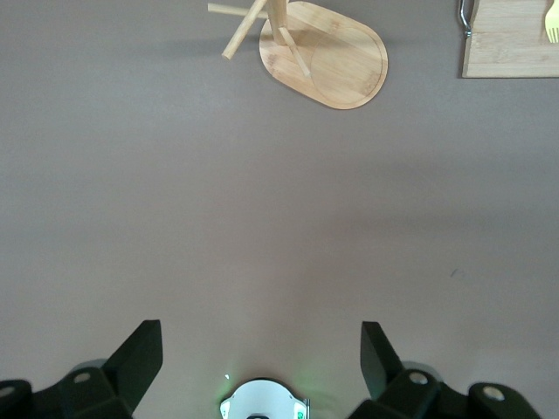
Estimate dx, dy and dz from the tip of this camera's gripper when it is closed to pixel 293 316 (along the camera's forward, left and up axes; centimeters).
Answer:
(52.9, -3.2, -14.9)

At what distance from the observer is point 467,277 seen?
25.99 inches

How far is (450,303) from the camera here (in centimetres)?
67.6

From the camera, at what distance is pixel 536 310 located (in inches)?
26.53

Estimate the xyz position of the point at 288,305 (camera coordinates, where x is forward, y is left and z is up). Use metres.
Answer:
(0.687, -0.013, -0.188)

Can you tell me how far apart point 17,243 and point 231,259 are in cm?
43.1

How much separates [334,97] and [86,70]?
1.417ft

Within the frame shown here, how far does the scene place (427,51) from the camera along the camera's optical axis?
0.560 meters

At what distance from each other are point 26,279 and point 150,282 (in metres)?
0.259

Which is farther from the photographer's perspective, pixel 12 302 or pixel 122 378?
pixel 12 302

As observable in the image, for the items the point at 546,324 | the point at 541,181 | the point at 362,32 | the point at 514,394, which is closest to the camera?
the point at 514,394

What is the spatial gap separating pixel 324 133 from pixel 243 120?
146mm

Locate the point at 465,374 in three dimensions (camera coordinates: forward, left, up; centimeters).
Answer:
(71.7, -39.3, -34.6)

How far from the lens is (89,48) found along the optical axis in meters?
0.574

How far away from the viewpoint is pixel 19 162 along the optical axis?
0.627 m

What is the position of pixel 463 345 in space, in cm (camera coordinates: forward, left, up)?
(69.9, -37.7, -27.5)

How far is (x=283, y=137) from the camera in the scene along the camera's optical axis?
1.978ft

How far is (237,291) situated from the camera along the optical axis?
683 mm

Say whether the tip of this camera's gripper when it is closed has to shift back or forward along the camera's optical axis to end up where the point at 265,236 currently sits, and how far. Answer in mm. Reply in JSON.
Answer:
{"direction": "forward", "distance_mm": 486}

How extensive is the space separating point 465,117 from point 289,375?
2.029 feet

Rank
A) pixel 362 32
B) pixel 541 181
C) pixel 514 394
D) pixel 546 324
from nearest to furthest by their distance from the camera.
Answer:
pixel 514 394, pixel 362 32, pixel 541 181, pixel 546 324

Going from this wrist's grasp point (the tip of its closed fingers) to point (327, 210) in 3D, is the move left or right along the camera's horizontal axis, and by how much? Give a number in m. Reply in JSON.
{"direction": "right", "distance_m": 0.096}

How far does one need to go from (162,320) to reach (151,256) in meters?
0.145

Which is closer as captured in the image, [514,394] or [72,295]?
[514,394]

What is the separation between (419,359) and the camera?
71.1 cm

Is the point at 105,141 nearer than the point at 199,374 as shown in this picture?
Yes

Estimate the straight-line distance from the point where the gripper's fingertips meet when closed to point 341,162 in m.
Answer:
0.487
